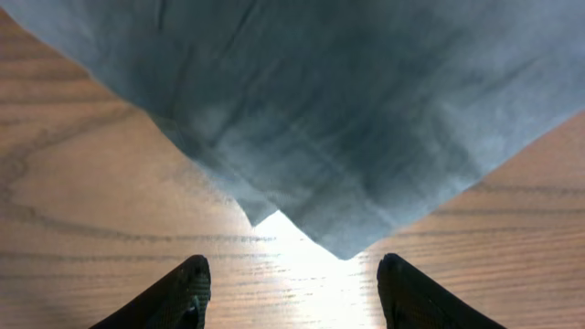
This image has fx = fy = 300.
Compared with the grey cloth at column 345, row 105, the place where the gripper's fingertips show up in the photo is lower.
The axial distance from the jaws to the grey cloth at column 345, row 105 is 5.0 cm.
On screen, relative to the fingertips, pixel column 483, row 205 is higher.
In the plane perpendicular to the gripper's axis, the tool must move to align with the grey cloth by 2.2 cm to the right and 4.0 cm up.
